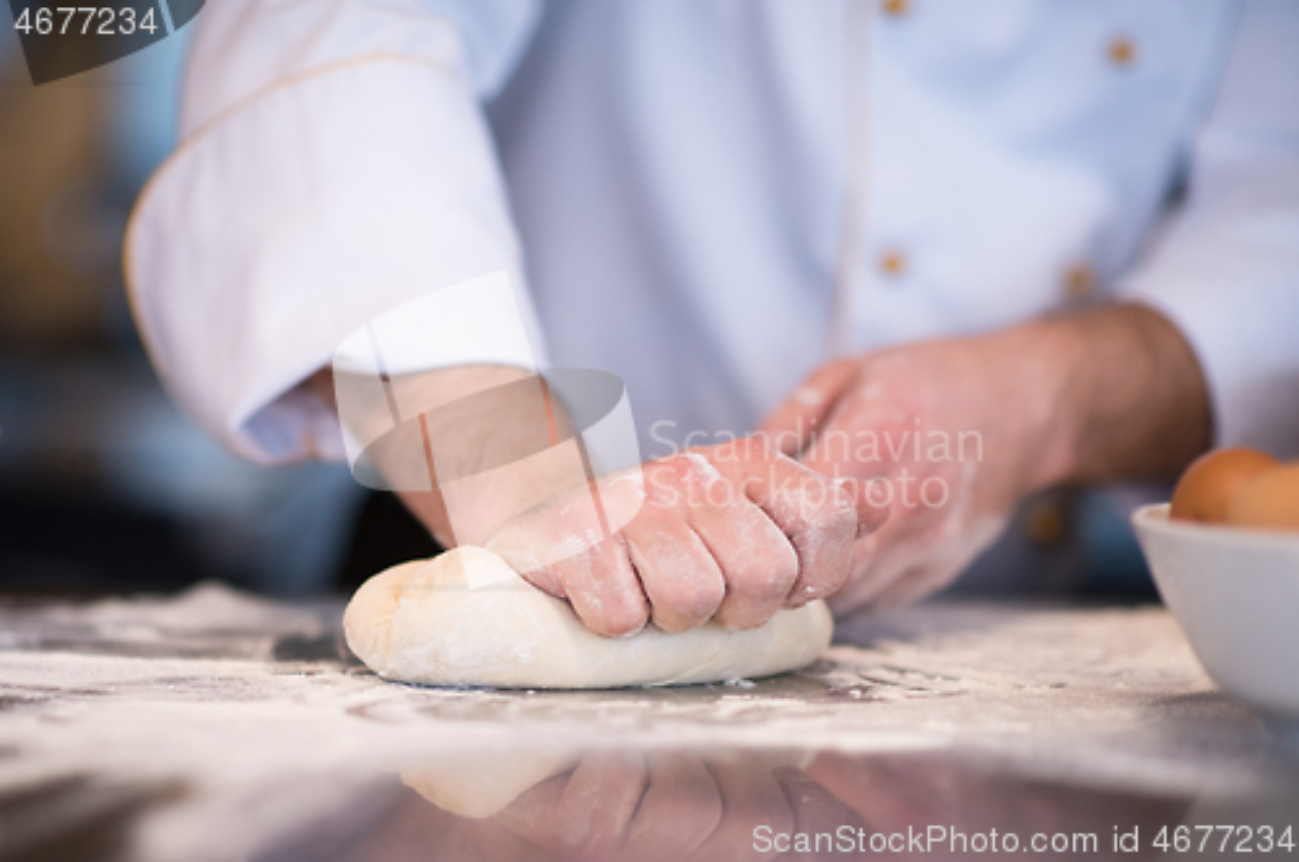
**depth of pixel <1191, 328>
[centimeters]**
I'd estimate 95.4 cm.

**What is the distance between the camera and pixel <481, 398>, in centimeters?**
About 74.1 cm.

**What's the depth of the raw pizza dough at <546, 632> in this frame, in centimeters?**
66.0 cm, roughly.

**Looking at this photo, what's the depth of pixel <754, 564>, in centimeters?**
64.1 cm.

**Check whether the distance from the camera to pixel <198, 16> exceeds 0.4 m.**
yes

